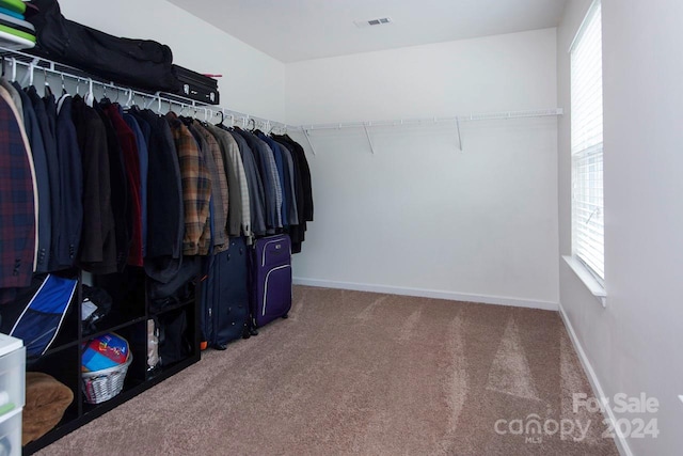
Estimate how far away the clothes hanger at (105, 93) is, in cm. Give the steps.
Opposite edges: (102, 85), (107, 104)
Actual size ≈ 10.1 cm
Apparent size = √((107 - 102)² + (104 - 85)²) = 20 px
Focal length ≈ 390 px
Depth = focal length · actual size / apparent size = 390 · 10.1 / 20 = 196.9 cm
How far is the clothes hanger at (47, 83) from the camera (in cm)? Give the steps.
Opposite edges: (44, 69), (51, 96)
Actual size ≈ 12.4 cm
Apparent size = √((51 - 44)² + (96 - 69)²) = 28 px
Depth = focal length · actual size / apparent size = 390 · 12.4 / 28 = 172.7 cm
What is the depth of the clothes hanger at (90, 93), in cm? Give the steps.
Opposite edges: (92, 80), (88, 105)
Actual size ≈ 13.3 cm
Apparent size = √((92 - 88)² + (105 - 80)²) = 25 px
Depth = focal length · actual size / apparent size = 390 · 13.3 / 25 = 207.5 cm
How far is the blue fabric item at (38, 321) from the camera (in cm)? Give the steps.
Opposite edges: (71, 278), (26, 357)
Actual size ≈ 39.3 cm
Apparent size = √((71 - 26)² + (357 - 278)²) = 91 px
Depth = focal length · actual size / apparent size = 390 · 39.3 / 91 = 168.4 cm
